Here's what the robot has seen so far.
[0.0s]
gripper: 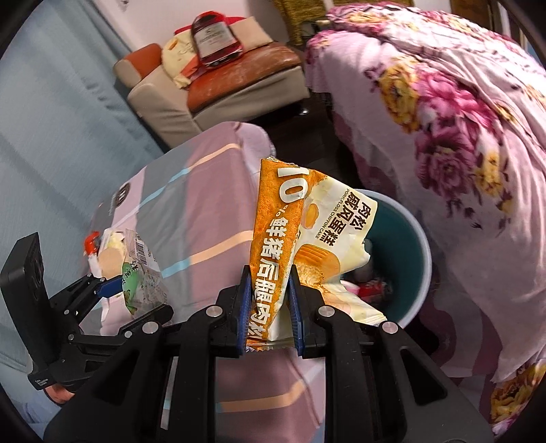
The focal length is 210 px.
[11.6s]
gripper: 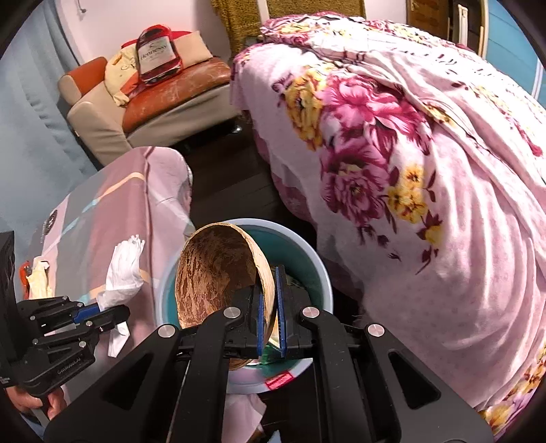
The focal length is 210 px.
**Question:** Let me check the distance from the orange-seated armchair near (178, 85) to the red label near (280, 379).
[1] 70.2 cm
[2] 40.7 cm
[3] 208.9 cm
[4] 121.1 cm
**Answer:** [4]

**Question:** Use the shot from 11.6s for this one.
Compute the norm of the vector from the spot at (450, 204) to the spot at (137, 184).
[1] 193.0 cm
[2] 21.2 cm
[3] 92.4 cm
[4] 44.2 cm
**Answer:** [4]

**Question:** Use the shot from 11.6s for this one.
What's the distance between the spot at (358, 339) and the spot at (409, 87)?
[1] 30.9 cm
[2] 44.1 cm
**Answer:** [1]

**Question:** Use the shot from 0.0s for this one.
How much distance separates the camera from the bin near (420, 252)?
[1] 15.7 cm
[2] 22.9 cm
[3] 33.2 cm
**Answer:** [2]

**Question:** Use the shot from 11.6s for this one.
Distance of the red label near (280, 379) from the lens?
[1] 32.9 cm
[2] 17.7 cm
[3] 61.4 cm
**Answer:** [2]

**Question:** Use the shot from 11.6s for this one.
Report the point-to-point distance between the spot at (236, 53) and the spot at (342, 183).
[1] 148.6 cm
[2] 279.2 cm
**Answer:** [1]

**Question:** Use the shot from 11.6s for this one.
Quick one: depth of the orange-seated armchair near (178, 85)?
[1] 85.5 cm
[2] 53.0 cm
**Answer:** [1]

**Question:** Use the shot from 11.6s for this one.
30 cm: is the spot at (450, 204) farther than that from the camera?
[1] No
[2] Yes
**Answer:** [1]

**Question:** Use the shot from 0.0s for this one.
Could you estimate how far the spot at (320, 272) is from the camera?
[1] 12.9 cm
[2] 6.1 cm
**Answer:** [1]

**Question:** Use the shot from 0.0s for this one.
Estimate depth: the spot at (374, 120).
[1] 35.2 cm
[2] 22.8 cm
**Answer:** [1]

